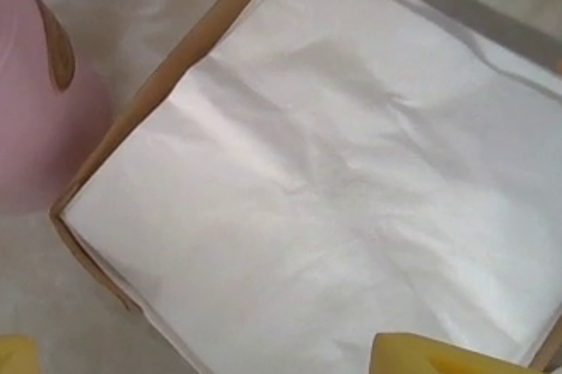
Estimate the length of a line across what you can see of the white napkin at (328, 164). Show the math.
True size ≈ 19.7 cm
Edge pixels: (207, 56), (534, 350)
Size in pixels = sqrt((534 - 207)^2 + (350 - 56)^2) = 440 px
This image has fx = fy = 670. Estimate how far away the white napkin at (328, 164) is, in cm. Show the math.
Depth = focal length * true size / size in pixels = 670 * 19.7 / 440 = 30.0 cm
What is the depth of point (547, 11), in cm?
37.1
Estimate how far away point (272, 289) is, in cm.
30.3
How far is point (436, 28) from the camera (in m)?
0.334
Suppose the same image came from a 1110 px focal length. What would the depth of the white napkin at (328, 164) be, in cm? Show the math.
Depth = focal length * true size / size in pixels = 1110 * 19.7 / 440 = 49.7 cm
